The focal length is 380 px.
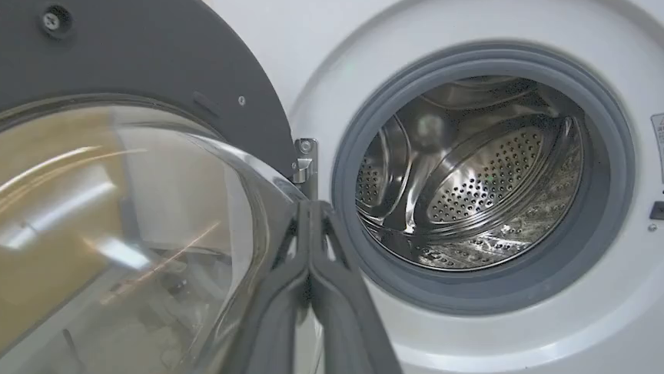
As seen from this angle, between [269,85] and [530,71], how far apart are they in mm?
267

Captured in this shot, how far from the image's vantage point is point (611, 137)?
0.40 meters

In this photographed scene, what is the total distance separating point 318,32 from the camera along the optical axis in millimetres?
386

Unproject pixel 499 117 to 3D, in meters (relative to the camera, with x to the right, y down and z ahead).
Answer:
(0.330, -0.138, 0.755)

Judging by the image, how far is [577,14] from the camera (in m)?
0.37

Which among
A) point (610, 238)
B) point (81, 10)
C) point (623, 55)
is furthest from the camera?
point (610, 238)

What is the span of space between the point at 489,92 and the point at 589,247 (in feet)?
1.19

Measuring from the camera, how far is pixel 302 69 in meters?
0.40

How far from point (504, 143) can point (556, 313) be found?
14.94 inches

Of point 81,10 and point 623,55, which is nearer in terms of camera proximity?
point 81,10

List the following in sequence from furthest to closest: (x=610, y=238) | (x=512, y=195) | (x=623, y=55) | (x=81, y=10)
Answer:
(x=512, y=195) > (x=610, y=238) > (x=623, y=55) > (x=81, y=10)

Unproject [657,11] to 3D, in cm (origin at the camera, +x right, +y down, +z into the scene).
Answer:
(30.3, -16.3, 34.5)

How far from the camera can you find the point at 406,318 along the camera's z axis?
521 mm

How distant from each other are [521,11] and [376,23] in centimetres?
14.2

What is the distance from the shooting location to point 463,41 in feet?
1.27

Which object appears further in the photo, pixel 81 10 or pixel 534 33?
pixel 534 33

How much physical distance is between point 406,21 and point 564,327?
436 millimetres

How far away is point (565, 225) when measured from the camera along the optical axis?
0.49 meters

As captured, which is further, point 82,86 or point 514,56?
point 514,56

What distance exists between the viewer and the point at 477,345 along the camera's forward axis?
0.52 meters

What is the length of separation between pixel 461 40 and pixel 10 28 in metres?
0.37

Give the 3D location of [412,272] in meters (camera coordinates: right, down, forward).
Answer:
(0.111, 0.120, 0.527)

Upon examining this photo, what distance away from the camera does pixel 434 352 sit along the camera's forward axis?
0.53m
